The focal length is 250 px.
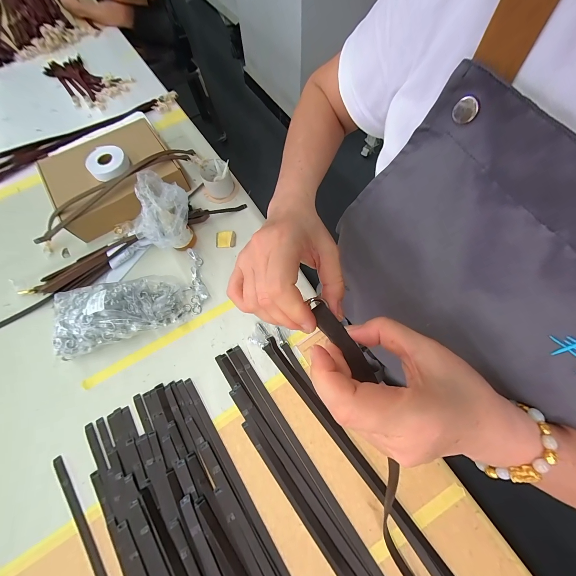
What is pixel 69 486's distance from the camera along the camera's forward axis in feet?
1.627

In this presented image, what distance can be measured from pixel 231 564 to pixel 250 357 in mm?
350

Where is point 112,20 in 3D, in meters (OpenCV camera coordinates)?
(-0.785, -1.196, 1.122)

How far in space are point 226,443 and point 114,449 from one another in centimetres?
22.8

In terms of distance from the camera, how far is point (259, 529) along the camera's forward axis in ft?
1.526

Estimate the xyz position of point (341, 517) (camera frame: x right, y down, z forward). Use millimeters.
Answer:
(99, 428, 469)

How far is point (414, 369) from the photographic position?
0.159m

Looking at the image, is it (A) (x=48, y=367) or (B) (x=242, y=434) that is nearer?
(B) (x=242, y=434)

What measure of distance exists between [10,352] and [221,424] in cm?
54.5

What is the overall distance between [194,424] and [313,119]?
0.585 meters

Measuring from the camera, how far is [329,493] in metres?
0.484

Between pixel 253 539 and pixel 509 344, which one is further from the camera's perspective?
pixel 253 539

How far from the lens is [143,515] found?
46.7cm

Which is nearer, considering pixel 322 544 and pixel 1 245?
pixel 322 544

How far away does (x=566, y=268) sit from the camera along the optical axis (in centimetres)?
14.5

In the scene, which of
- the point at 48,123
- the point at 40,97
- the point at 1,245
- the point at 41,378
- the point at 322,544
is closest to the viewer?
the point at 322,544

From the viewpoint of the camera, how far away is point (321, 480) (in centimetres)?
49.3

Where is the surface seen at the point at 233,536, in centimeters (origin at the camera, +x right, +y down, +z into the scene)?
(-9.8, 44.8, 45.2)

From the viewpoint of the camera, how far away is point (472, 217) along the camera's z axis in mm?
176

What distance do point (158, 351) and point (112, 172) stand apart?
481 millimetres

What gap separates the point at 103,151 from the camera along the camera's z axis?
0.665m

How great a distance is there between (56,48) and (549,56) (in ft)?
5.337

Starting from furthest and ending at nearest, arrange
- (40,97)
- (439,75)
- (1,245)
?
(40,97) → (1,245) → (439,75)
